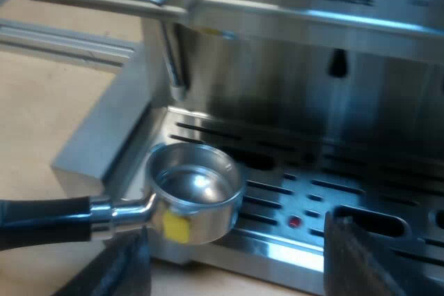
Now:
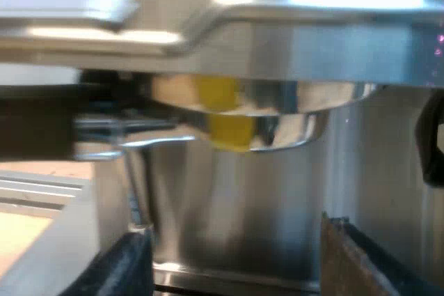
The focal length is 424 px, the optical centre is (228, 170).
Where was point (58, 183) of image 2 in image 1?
[115, 44]
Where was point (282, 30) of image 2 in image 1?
[235, 10]
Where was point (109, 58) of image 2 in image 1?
[156, 16]
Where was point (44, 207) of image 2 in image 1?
[106, 63]
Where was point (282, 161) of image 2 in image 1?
[274, 45]
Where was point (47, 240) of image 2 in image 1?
[114, 91]
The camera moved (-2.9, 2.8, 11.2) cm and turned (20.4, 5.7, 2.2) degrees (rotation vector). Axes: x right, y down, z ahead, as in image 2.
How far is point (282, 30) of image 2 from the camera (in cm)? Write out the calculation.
Same point in image 1: (235, 10)
Lens distortion: small
With the camera's turn undone = (235, 10) rotated by (-20.4, -5.7, -2.2) degrees = (190, 168)
Parallax in y = 168 - 30 = 138 px
Pixels from centre = 168 - 170 = -2 px
Depth = (focal length * move down - pixels from centre * move ahead) / parallax = (424 * 2.8 - (-2) * 11.2) / 138 = (1187.2 - (-22.4)) / 138 = 1209.6 / 138 = 8.8 cm
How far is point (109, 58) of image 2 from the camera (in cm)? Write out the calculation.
Same point in image 1: (156, 16)
Lens distortion: small
With the camera's turn undone = (156, 16) rotated by (-20.4, -5.7, -2.2) degrees = (114, 175)
Parallax in y = 175 - 58 = 117 px
Pixels from centre = 175 - 170 = 5 px
Depth = (focal length * move down - pixels from centre * move ahead) / parallax = (424 * 2.8 - 5 * 11.2) / 117 = (1187.2 - 56) / 117 = 1131.2 / 117 = 9.7 cm
